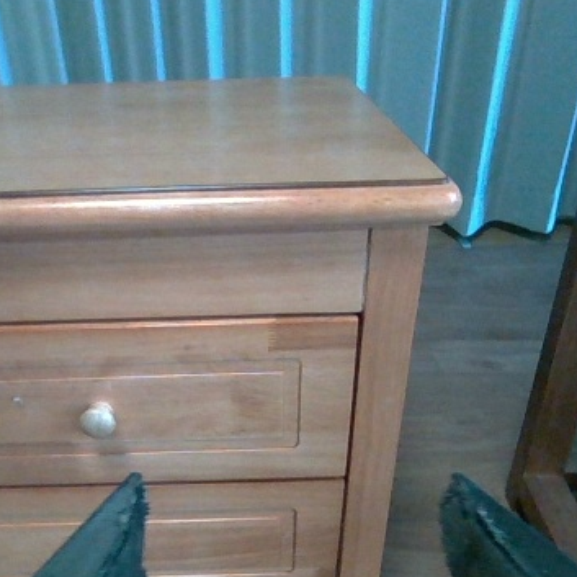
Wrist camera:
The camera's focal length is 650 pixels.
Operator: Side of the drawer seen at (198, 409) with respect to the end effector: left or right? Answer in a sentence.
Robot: To grasp the drawer seen at (198, 409), the jaws have to slide left.
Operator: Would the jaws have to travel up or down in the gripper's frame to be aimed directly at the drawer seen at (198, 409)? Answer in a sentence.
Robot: For pointing at the drawer seen at (198, 409), the required vertical shift in the gripper frame is down.
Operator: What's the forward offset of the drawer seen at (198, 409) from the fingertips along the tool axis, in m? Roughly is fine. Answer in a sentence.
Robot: The approach-axis offset between the TCP and the drawer seen at (198, 409) is 0.31 m.
